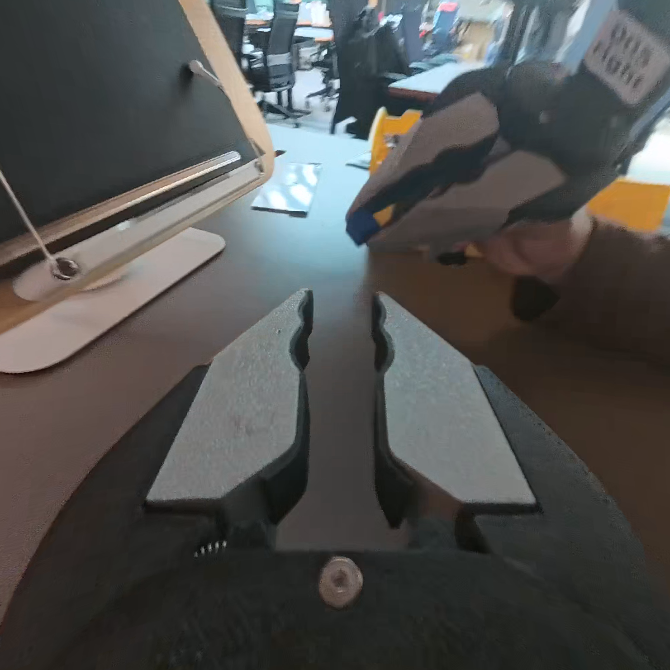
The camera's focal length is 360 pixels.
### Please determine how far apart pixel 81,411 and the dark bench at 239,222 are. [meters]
I'd say 0.280 m.

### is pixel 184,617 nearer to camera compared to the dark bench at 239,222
yes

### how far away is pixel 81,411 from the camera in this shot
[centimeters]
23.5 cm or so.

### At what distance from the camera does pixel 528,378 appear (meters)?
About 0.273 m from the camera.

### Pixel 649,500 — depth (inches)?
About 8.2 in.

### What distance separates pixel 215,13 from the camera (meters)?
About 2.116 m from the camera.

